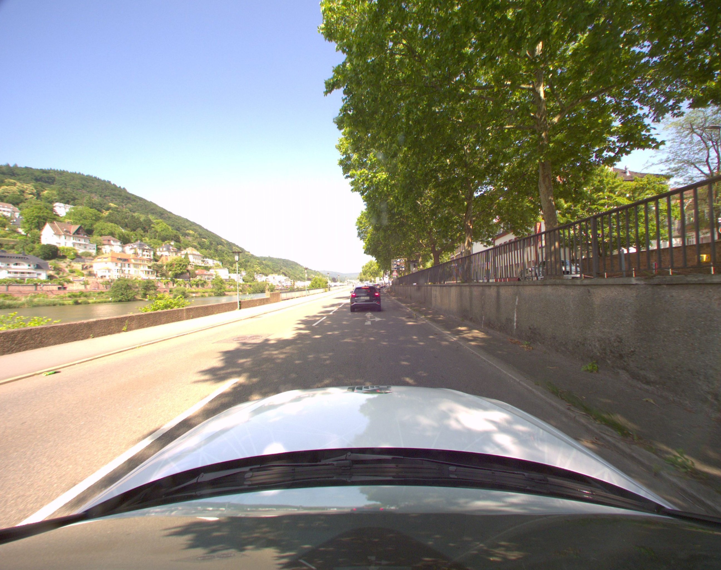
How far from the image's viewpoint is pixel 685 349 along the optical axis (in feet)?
9.67

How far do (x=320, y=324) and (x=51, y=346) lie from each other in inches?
316

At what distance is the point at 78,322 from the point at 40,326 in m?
0.94

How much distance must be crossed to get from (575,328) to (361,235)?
38.7 metres

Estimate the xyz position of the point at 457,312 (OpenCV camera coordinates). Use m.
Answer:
(3.68, 1.15, 10.77)

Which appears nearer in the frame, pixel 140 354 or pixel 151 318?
pixel 140 354

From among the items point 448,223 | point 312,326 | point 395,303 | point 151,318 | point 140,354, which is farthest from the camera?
point 395,303

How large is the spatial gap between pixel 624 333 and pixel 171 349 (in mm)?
9404

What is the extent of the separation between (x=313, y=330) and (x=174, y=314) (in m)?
8.71

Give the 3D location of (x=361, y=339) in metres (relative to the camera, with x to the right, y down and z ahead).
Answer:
(-0.12, 1.53, 7.43)

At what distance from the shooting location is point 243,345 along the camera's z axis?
283 inches

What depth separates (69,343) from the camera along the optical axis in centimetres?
849

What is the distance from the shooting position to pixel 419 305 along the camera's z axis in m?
17.2

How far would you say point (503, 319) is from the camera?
7032mm

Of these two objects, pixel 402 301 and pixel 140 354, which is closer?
pixel 140 354

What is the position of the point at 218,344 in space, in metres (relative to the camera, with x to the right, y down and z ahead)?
(-4.11, 1.69, 7.55)

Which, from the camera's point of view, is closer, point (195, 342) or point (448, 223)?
point (195, 342)

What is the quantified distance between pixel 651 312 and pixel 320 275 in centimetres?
5728

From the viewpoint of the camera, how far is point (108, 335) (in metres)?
9.85

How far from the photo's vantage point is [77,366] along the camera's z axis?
5.94 metres

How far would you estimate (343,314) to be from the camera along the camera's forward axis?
551 inches

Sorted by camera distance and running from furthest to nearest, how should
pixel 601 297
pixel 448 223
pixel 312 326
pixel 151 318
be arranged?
pixel 448 223 > pixel 151 318 > pixel 312 326 > pixel 601 297

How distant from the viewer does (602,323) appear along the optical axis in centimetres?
402
